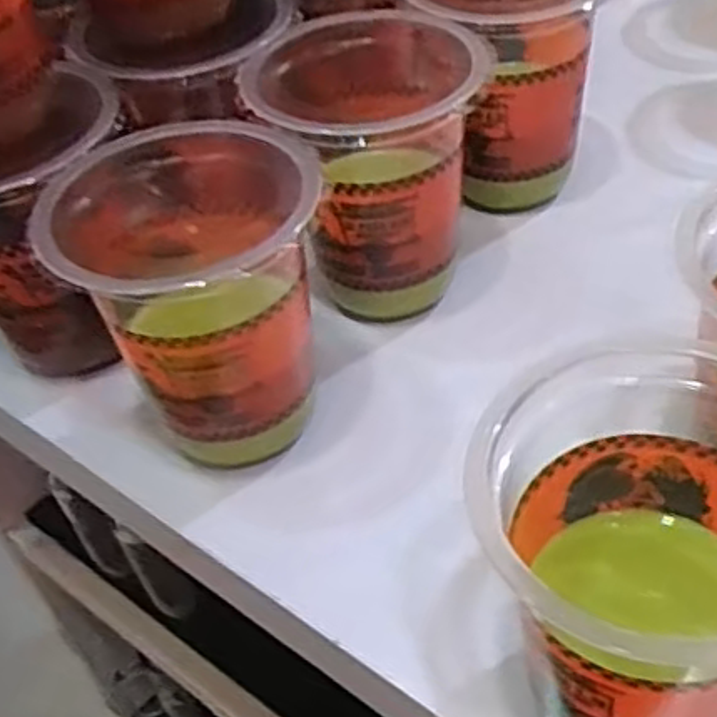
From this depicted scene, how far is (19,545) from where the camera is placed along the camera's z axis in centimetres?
88.0

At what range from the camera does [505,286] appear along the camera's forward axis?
423mm

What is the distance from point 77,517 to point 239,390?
1.621 ft

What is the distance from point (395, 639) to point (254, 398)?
0.095m

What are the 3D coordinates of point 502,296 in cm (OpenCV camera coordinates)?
(6.3, -2.7, 42.0)

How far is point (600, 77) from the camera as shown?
541 millimetres

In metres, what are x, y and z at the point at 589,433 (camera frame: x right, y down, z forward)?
(0.063, 0.020, 0.257)

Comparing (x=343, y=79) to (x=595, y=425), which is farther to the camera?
(x=343, y=79)

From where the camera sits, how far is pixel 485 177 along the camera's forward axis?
0.451 metres

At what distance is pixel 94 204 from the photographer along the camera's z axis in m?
0.343

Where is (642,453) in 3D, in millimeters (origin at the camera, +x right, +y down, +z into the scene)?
(80, 27, 265)

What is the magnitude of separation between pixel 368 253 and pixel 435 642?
0.155 m

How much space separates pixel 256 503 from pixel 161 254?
3.85 inches

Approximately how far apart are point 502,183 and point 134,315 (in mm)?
190

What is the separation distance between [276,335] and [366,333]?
0.096 metres

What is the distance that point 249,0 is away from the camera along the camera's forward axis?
1.325ft

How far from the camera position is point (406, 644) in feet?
1.027

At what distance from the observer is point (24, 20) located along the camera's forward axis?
13.11 inches

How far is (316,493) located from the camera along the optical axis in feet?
1.193
